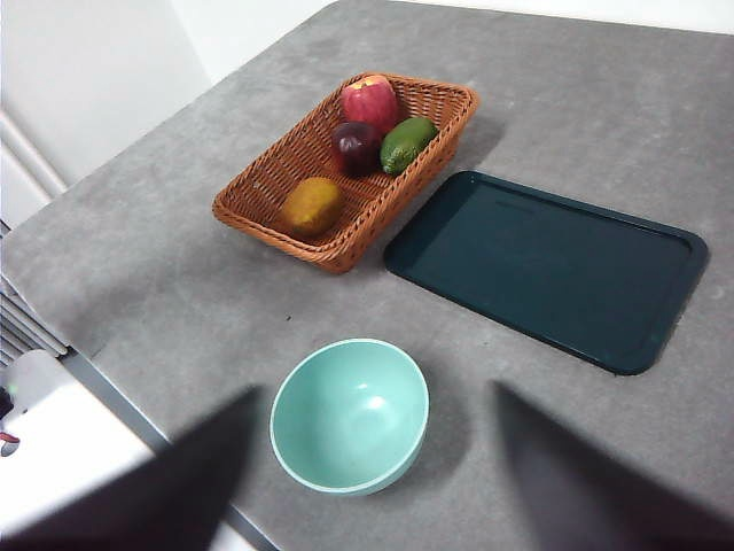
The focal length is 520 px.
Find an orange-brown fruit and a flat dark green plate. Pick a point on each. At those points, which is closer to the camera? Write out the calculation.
Orange-brown fruit: at (311, 206), depth ≈ 53.3 cm
Flat dark green plate: at (551, 268), depth ≈ 48.2 cm
Depths: 48.2 < 53.3
Answer: flat dark green plate
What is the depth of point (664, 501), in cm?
7.4
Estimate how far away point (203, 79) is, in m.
1.463
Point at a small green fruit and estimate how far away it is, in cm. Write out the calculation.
Pixel: (407, 142)
Edges: (380, 167), (428, 119)
Span in the image = √((428 - 380)² + (167 - 119)²) = 68 px
Physical span ≈ 7.6 cm
Depth = focal length × physical span / span in the image = 520 × 7.6 / 68 = 58.1 cm
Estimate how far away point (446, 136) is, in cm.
55.0
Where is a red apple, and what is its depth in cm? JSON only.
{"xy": [369, 102], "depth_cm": 60.9}
